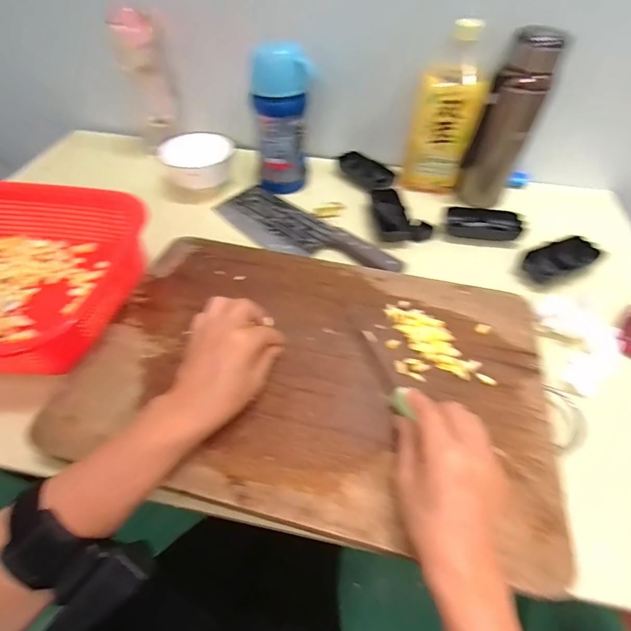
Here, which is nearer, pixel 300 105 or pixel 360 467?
pixel 360 467

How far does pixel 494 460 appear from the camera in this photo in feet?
0.836

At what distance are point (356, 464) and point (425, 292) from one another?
211 millimetres

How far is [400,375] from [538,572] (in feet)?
0.560

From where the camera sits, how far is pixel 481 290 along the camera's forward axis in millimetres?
425

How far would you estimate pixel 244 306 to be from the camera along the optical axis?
33.6 cm

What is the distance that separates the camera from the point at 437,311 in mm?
393

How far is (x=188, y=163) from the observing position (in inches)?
23.76

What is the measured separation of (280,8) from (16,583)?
3.022 feet

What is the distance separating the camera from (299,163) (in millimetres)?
574

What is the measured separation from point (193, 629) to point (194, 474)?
0.300 metres

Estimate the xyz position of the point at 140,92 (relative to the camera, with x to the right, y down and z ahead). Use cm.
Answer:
(-28.7, -36.4, 59.8)

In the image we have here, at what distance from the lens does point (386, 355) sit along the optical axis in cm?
36.5

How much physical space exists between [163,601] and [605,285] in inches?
26.11

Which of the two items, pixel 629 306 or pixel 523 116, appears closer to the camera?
pixel 629 306

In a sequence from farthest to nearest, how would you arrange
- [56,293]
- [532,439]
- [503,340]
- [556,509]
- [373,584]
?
[373,584], [56,293], [503,340], [532,439], [556,509]

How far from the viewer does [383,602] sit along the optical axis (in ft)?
2.731

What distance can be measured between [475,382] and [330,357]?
0.140 metres

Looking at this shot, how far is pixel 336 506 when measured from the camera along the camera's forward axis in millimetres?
279

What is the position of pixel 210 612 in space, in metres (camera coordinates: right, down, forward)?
(-0.131, 0.371, 0.458)

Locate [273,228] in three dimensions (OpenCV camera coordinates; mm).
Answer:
(-60, -123, 521)

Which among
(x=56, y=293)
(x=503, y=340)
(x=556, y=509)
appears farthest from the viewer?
(x=56, y=293)

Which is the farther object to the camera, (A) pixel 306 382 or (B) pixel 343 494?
(A) pixel 306 382
